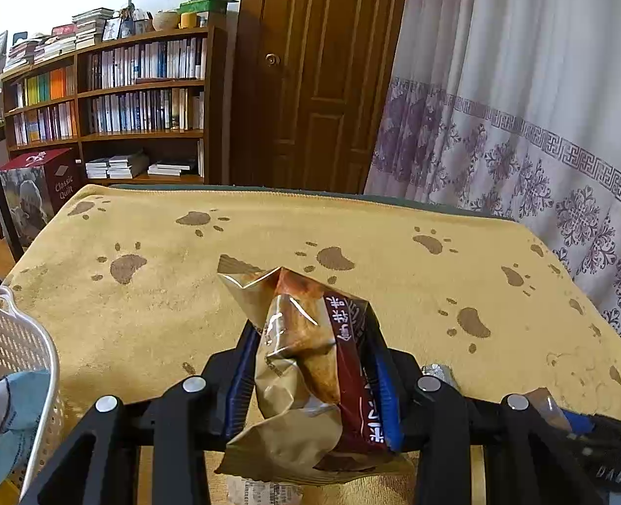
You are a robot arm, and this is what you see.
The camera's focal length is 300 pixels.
Input: What is the range offset of pixel [397, 171] behind pixel [191, 241]?
Output: By about 973 mm.
Input: Which has the larger distance to the camera, pixel [394, 93] or pixel [450, 220]?
Output: Pixel [394, 93] sits farther back.
Input: Quick one: depth of pixel [443, 72]?
Output: It's about 979 mm away.
Input: From where the camera is, is pixel [145, 77] the more distant one compared to pixel [200, 420]? Yes or no?
Output: yes
Input: What is the distance between pixel [394, 93] and pixel [450, 220], measured point to point?
Output: About 1007 mm apart.
Input: What is the true 3D distance from pixel [191, 241] to pixel [443, 72]?
Output: That's roughly 1180 mm.
